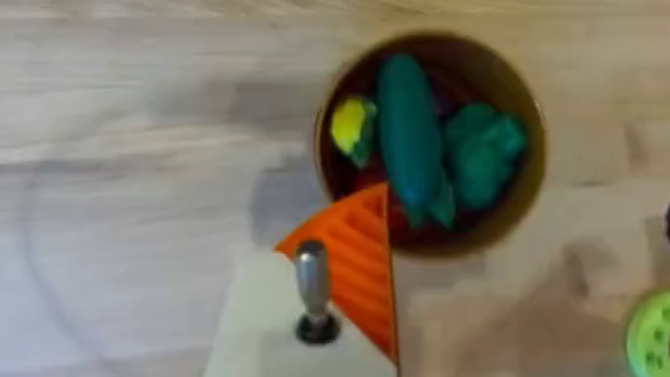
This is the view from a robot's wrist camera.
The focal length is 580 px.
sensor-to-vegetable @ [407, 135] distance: 32cm
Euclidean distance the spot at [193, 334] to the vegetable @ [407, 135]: 21cm
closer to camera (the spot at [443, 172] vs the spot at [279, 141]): the spot at [443, 172]
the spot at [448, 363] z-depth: 43cm
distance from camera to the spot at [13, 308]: 40cm
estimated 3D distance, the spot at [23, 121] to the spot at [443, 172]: 27cm
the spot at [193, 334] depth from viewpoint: 41cm
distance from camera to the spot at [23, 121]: 40cm
